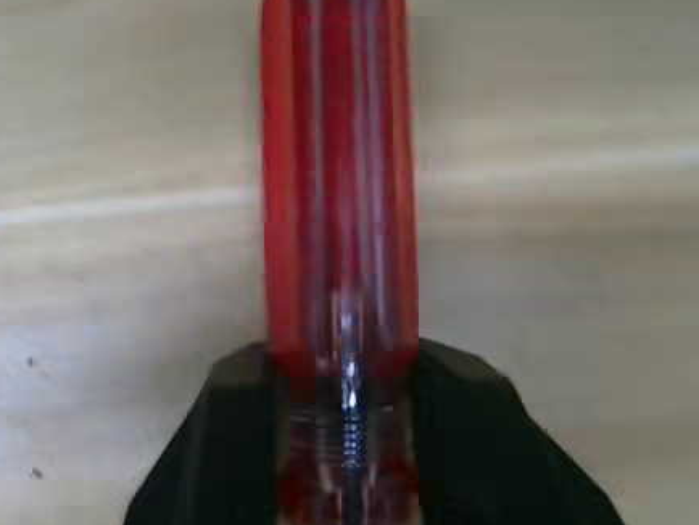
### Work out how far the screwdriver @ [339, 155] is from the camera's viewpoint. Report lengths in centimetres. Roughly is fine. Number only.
9

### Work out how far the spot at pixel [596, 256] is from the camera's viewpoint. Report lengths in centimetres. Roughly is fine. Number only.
11

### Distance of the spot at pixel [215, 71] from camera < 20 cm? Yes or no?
yes

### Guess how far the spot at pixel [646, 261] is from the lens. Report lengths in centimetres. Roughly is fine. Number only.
11

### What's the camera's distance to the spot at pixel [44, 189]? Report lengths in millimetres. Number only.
101

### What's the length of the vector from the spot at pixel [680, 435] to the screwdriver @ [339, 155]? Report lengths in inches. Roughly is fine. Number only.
3

